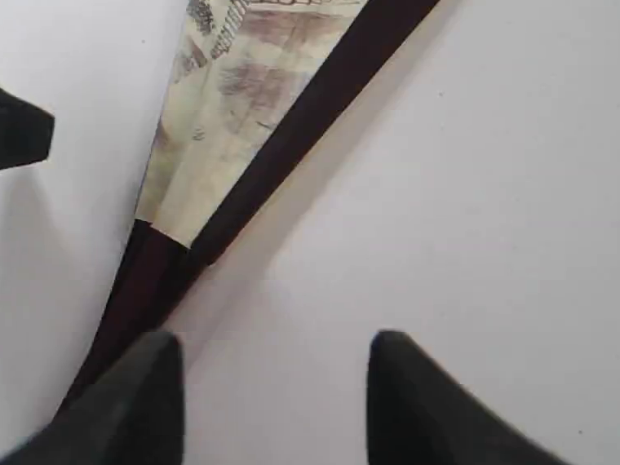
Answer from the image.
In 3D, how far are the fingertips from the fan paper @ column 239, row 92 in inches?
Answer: Close to 8.6 in.
